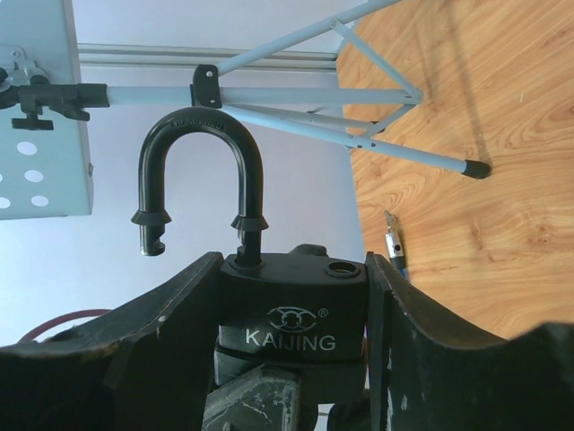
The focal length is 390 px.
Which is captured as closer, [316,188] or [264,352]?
[264,352]

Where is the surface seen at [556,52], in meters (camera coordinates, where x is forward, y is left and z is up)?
(0.325, -0.238, 0.143)

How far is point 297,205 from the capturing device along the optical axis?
795mm

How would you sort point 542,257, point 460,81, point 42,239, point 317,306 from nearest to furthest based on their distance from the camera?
point 317,306 < point 542,257 < point 460,81 < point 42,239

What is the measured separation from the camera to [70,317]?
0.68m

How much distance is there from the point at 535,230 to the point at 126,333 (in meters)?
0.40

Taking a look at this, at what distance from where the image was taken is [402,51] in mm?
564

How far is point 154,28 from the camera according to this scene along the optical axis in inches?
28.06

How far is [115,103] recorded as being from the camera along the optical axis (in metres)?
0.41

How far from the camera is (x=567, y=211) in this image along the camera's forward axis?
0.33 metres

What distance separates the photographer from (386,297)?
0.10m

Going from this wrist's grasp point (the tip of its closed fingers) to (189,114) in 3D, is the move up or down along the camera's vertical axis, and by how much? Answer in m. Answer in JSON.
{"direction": "up", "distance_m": 0.049}

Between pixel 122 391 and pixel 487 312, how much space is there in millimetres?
455

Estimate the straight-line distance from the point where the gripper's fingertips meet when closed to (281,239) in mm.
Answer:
627

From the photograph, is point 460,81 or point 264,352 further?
point 460,81

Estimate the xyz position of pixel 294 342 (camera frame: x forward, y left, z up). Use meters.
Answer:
(0.125, -0.003, -0.041)

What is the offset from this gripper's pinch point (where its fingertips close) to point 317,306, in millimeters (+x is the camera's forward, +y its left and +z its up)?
(-28, -9, -12)

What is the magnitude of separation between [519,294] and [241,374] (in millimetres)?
360

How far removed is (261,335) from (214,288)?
22mm

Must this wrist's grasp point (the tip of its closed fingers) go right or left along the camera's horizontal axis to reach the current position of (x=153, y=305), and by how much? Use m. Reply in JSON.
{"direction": "left", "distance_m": 0.032}

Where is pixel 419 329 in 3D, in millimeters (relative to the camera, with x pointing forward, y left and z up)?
(71, -25, -22)

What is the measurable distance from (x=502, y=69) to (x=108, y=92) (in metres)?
0.41

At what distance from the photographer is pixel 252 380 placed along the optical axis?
126mm

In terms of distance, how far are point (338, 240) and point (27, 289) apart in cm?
57.0

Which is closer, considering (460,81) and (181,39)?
(460,81)

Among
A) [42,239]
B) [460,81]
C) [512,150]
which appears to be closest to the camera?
[512,150]

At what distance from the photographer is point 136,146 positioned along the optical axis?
750 millimetres
